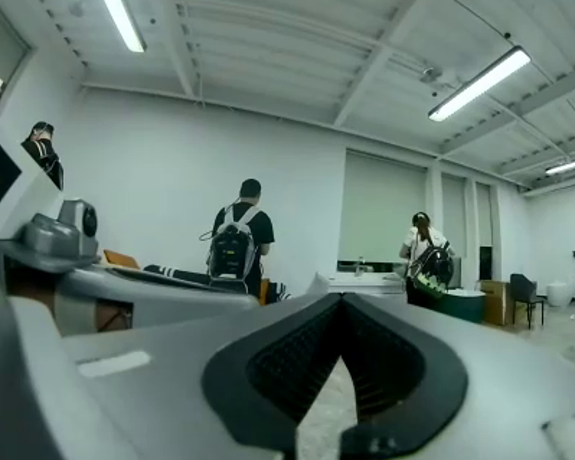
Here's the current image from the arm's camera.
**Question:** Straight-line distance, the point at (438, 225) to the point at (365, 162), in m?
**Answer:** 1.5 m

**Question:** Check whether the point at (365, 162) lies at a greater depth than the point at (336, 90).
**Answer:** yes

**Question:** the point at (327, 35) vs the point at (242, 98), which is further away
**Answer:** the point at (242, 98)

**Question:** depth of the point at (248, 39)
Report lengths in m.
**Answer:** 1.6 m

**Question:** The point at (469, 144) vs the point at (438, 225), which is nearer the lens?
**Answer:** the point at (469, 144)

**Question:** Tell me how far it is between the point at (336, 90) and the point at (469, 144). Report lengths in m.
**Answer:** 2.0 m

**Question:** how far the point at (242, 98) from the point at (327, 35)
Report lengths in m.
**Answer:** 1.4 m

